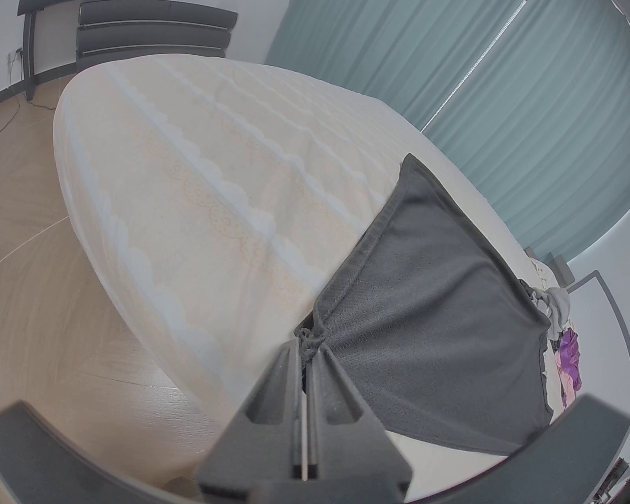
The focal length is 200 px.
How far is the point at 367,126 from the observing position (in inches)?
16.45

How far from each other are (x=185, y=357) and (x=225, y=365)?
0.022m

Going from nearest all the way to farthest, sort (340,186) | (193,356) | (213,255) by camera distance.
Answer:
(193,356) < (213,255) < (340,186)

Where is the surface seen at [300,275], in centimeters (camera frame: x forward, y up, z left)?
(12.7, -1.5, 0.9)

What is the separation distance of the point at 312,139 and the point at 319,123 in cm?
8.1

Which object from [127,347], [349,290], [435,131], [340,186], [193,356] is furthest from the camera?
[435,131]

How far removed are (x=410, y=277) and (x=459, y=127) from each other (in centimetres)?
161.1

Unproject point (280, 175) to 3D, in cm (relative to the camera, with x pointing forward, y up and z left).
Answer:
(16.5, 6.5, 2.9)

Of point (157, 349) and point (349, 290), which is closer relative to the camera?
point (157, 349)

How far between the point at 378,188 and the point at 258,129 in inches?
6.24

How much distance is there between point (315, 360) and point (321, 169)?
0.180m

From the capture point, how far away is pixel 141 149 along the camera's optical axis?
0.112 metres

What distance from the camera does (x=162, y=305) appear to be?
88 mm

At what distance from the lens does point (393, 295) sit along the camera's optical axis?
149mm

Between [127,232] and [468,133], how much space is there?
1.773 meters

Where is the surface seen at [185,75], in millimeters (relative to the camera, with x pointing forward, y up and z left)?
(189, 242, 176)

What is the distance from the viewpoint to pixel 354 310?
0.417ft

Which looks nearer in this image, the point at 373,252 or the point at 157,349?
the point at 157,349

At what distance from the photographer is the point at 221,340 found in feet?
0.298

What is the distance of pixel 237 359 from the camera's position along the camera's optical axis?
0.294 feet

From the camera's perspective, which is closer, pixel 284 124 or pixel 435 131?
pixel 284 124

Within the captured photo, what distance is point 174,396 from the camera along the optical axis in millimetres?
328

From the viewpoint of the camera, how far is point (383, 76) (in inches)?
47.20
